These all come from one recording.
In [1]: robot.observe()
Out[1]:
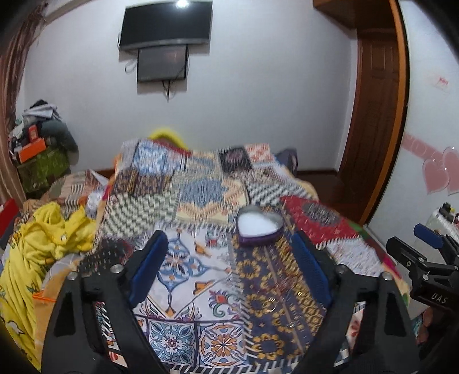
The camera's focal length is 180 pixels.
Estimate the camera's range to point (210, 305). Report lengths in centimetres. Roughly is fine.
about 19 centimeters

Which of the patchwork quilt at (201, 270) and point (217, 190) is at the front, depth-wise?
the patchwork quilt at (201, 270)

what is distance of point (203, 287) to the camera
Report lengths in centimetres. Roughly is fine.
about 22 centimeters

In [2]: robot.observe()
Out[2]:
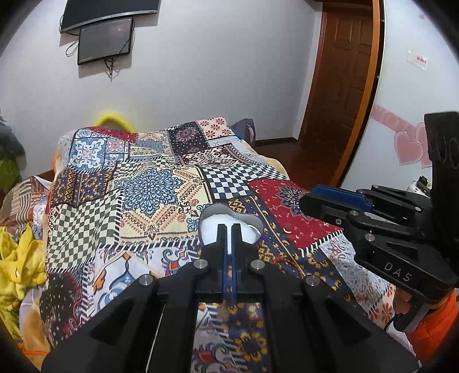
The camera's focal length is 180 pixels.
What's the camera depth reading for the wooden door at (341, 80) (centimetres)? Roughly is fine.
about 133 centimeters

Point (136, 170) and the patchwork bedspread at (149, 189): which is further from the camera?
point (136, 170)

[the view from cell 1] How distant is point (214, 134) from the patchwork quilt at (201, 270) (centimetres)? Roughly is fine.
about 139 centimeters

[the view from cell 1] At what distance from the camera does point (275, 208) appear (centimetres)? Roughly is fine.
about 43 centimeters

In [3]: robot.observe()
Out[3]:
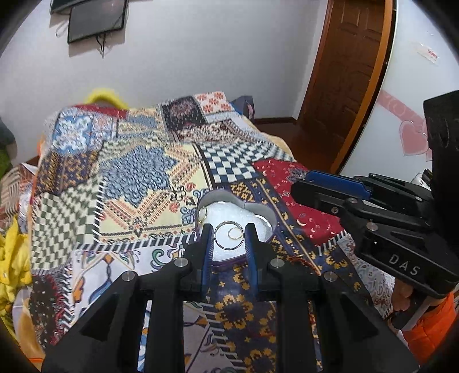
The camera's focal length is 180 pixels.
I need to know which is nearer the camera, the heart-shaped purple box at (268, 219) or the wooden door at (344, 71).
the heart-shaped purple box

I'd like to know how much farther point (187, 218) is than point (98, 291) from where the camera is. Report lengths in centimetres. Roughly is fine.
about 11 centimeters

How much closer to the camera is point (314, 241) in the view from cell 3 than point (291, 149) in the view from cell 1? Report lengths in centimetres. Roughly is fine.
132 centimeters

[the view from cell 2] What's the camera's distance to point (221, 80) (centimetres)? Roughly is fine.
about 132 centimeters

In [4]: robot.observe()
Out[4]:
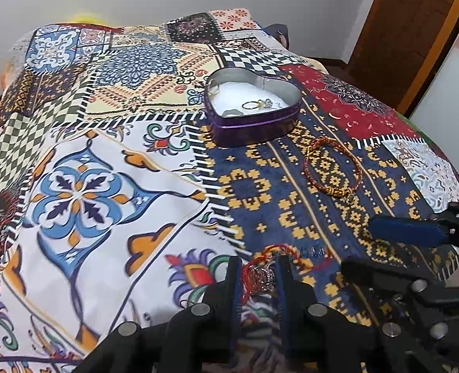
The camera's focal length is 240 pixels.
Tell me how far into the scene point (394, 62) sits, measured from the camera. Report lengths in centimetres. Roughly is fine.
about 137 centimeters

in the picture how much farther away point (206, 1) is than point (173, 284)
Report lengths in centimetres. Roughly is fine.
about 100 centimeters

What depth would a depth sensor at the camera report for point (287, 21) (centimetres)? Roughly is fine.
about 141 centimeters

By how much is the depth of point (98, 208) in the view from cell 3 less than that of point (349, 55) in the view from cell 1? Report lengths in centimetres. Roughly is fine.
113 centimeters

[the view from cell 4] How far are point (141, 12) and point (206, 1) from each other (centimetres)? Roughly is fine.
about 38 centimeters

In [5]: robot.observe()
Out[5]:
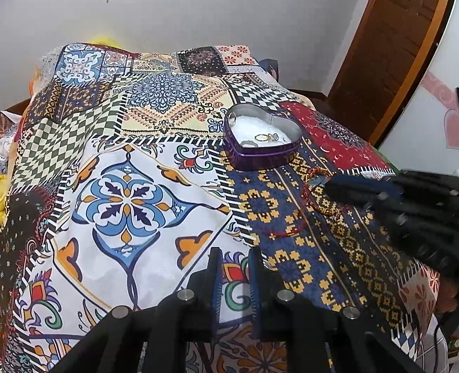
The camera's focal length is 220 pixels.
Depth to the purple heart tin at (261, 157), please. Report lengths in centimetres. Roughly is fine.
about 23 centimeters

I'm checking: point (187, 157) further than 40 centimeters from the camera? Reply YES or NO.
NO

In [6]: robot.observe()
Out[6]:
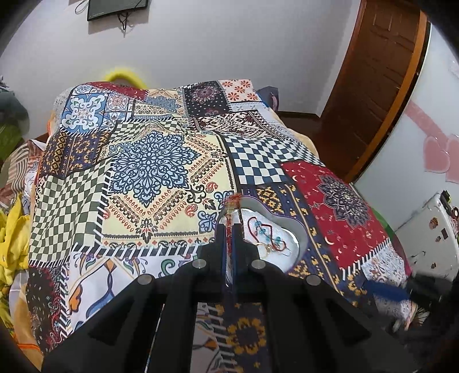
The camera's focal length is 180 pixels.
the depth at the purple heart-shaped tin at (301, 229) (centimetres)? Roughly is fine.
about 18 centimeters

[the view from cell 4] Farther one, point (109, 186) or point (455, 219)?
point (109, 186)

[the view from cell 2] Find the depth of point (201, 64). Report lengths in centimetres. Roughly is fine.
about 114 centimeters

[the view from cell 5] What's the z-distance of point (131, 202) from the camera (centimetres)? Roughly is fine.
about 16 centimeters

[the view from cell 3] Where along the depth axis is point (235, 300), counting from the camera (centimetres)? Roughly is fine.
about 16 centimeters

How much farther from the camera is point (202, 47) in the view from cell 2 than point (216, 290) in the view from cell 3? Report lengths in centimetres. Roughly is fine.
89 centimeters

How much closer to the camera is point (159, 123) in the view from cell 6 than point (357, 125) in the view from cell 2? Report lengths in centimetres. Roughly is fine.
49 centimeters

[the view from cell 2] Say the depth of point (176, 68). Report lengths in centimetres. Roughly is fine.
about 108 centimeters

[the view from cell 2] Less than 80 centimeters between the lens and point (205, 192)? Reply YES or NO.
YES

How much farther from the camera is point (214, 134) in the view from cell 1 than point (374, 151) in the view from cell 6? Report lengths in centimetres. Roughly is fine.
69 centimeters

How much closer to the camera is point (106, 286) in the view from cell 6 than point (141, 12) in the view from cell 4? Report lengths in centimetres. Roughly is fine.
89 centimeters

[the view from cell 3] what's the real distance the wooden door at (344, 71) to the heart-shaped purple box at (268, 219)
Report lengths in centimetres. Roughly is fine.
about 192 centimeters

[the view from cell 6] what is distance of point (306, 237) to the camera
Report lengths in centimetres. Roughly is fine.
about 17 centimeters

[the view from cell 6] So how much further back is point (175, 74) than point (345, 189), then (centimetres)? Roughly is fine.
about 77 centimeters

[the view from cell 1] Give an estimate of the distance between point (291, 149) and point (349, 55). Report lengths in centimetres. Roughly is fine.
about 153 centimeters

